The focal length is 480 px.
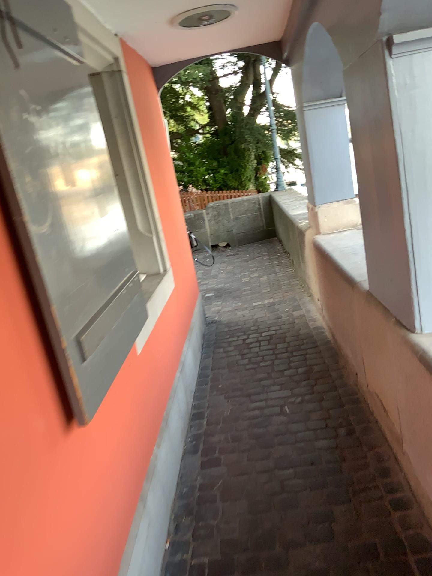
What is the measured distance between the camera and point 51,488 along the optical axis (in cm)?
113

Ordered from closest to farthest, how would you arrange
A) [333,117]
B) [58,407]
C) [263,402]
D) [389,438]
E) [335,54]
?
[58,407] → [389,438] → [263,402] → [335,54] → [333,117]

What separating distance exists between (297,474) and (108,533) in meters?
1.00

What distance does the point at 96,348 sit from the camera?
141 centimetres

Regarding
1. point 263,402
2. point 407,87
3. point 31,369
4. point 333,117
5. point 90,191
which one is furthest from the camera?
point 333,117

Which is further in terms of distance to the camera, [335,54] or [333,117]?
[333,117]

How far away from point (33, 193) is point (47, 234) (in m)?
0.10

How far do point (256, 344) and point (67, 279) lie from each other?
2.54 metres

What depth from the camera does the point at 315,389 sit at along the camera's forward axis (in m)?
2.83

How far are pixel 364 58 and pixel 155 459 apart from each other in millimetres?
1725

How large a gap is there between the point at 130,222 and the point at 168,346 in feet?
2.52

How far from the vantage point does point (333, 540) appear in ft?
5.79

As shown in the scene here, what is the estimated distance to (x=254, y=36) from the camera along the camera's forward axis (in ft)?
11.1

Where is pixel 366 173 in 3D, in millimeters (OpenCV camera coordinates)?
(576, -435, 1842)

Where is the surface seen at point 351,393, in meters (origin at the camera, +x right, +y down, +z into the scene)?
(0.76, 0.61, 2.72)

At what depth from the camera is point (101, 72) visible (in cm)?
256

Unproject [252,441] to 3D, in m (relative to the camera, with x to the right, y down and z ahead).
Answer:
(0.18, 0.79, 2.45)

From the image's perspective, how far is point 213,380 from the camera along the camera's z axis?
3219mm

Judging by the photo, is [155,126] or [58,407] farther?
[155,126]

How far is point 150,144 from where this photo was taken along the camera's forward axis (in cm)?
332

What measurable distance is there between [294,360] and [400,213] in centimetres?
188

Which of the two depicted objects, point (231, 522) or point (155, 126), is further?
point (155, 126)

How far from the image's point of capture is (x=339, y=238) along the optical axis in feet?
10.8
